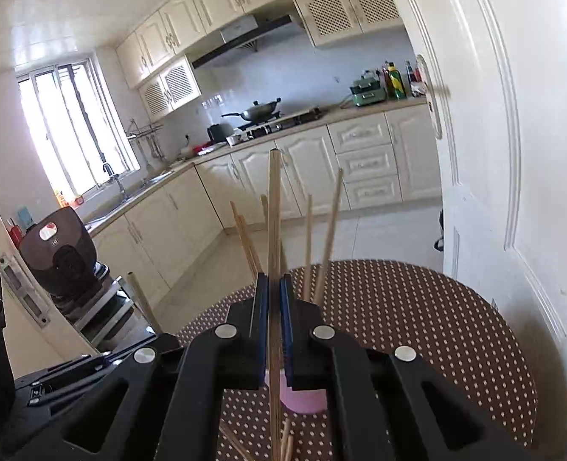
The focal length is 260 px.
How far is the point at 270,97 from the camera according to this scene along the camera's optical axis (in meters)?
2.07

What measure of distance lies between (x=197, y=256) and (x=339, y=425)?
2.15 m

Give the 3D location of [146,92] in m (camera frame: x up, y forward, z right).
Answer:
(1.379, 2.120, -1.370)

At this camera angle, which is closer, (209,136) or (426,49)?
(426,49)

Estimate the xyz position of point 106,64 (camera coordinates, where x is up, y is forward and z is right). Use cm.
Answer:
(160.9, 175.7, -172.6)

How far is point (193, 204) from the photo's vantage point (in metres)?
2.07

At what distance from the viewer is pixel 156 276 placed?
1.67 metres

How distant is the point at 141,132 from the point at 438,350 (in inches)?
107.17

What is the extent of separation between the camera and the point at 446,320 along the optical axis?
283mm

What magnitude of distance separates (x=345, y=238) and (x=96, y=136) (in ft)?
7.55

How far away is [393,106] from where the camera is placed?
1398 mm

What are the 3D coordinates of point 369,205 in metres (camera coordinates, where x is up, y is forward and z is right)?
(0.177, 1.849, 0.628)

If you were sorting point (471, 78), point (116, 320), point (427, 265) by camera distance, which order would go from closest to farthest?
point (471, 78)
point (116, 320)
point (427, 265)

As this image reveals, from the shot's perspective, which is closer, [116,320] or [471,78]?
[471,78]

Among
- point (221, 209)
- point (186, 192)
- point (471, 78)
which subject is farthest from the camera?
point (221, 209)

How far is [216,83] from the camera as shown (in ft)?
7.00

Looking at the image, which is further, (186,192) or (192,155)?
(192,155)

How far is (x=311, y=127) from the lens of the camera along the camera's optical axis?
64.97 inches

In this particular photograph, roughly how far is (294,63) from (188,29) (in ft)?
3.09

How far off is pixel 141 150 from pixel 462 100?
2.56 m

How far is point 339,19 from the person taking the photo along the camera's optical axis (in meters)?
1.35

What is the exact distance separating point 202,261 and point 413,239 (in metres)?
1.61

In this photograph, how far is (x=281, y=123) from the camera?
185.9 cm
